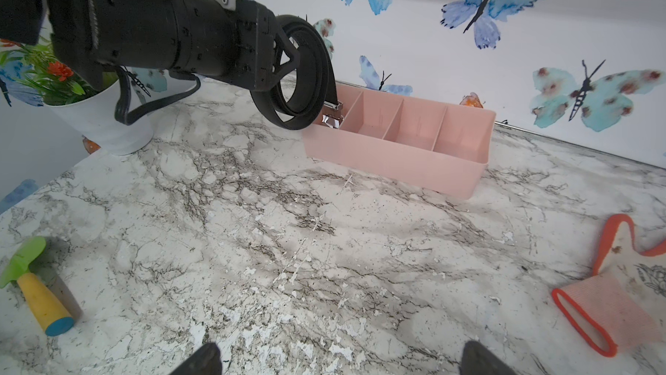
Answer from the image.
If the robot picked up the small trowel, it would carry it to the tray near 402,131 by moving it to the right in the frame.
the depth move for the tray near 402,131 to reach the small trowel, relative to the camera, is closer
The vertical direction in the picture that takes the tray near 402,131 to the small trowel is down.
